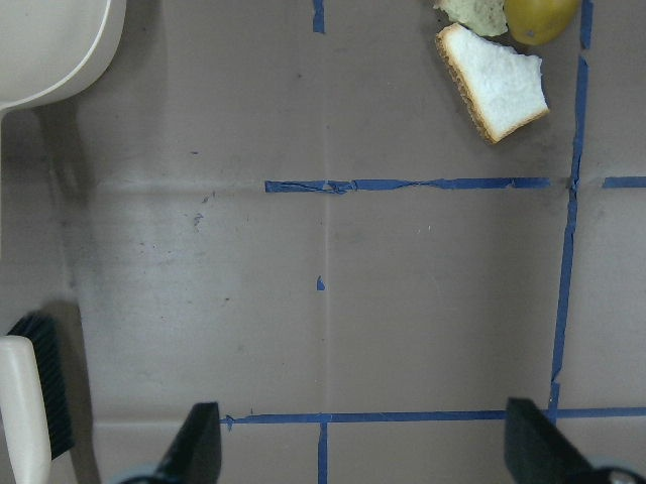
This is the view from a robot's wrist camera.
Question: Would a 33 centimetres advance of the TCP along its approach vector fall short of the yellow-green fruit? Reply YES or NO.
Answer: NO

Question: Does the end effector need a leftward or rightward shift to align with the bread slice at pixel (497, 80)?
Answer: Right

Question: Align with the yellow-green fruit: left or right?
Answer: Right

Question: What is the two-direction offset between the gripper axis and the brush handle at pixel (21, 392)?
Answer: 28.5 centimetres left and 10.6 centimetres down

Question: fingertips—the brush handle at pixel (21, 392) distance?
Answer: 39.1 centimetres

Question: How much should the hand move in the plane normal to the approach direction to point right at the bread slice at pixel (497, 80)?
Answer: 13.7 centimetres right and 17.0 centimetres up

